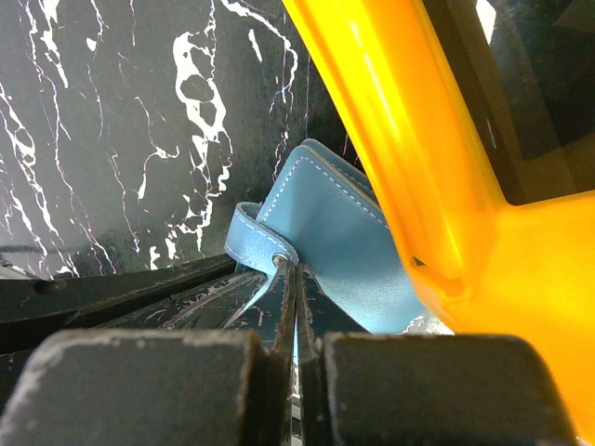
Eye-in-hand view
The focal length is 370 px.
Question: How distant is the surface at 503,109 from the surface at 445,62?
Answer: 2.1cm

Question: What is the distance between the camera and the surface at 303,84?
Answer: 13.3cm

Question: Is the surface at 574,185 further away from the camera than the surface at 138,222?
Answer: No

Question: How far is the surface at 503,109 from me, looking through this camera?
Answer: 10.3cm

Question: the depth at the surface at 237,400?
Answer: 3.3cm

